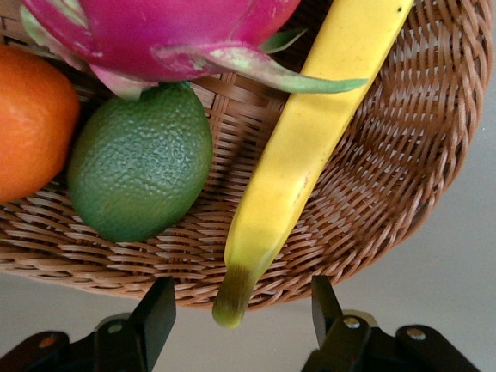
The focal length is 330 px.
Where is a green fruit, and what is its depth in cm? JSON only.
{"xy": [139, 176], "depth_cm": 14.8}
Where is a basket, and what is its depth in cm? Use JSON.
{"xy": [435, 134], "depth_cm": 17.8}
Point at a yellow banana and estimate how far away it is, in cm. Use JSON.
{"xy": [323, 125], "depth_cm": 17.0}
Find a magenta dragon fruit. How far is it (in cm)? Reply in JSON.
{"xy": [160, 13], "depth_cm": 9.4}
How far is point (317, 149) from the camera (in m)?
0.173
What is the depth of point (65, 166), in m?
0.163
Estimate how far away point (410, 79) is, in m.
0.187
